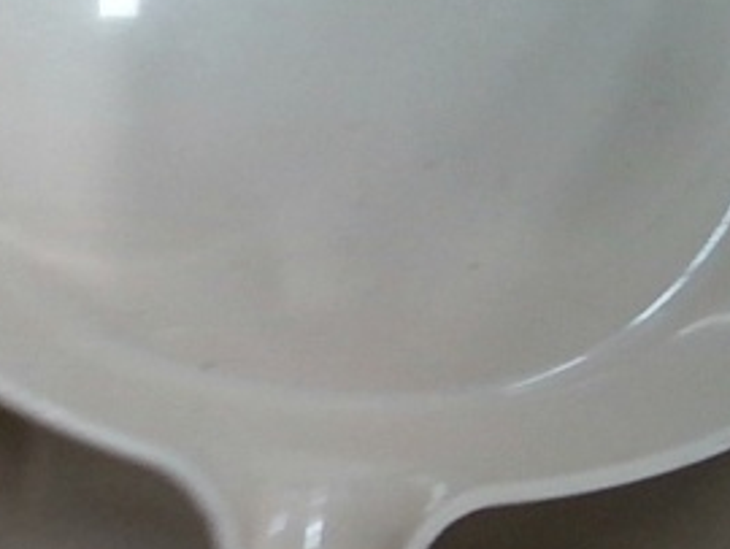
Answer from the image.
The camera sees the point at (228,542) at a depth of 17.1 centimetres.
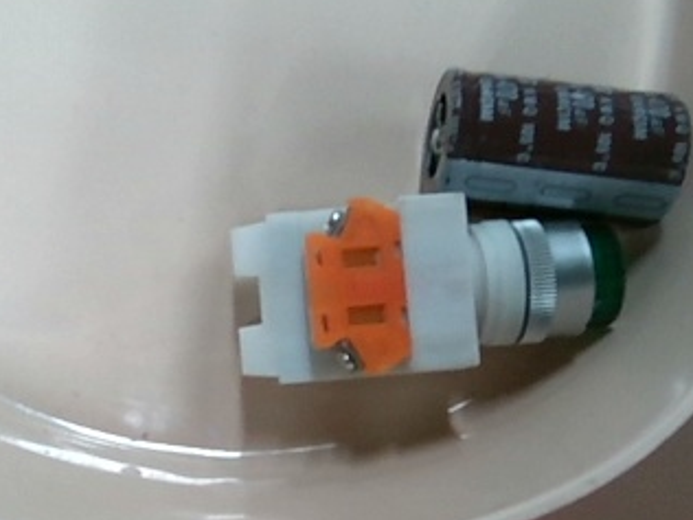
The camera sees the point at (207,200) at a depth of 21.2 centimetres.
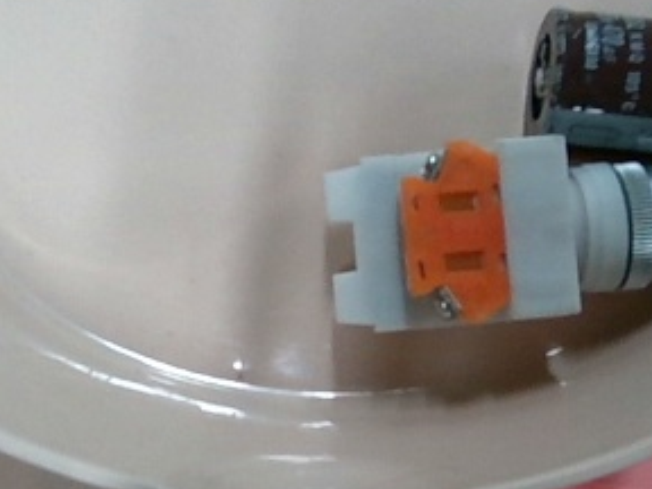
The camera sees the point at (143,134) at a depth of 20.6 centimetres.
